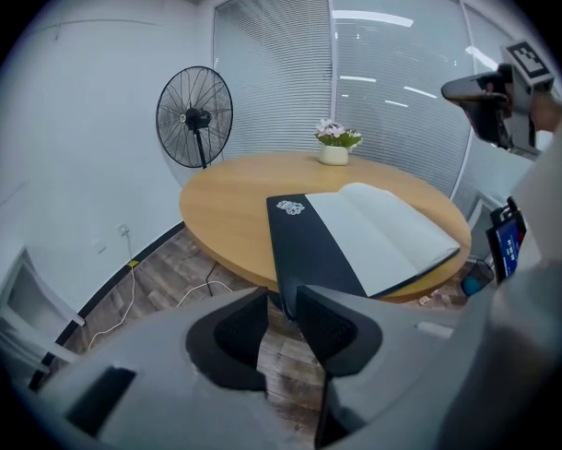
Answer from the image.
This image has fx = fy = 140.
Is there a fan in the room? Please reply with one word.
Yes

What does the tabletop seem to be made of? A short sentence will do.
The tabletop seems to be made of light-coloured wood or a wood-look laminate.

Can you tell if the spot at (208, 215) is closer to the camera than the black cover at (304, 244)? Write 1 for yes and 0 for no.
0

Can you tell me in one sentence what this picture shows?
A gripper is in front of a round wooden-looking table holding an open book with blank pages and a small pot of flowers, with a black fan standing behind it near a wall and window blinds.

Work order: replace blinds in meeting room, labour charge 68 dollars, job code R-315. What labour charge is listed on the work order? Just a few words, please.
68 dollars

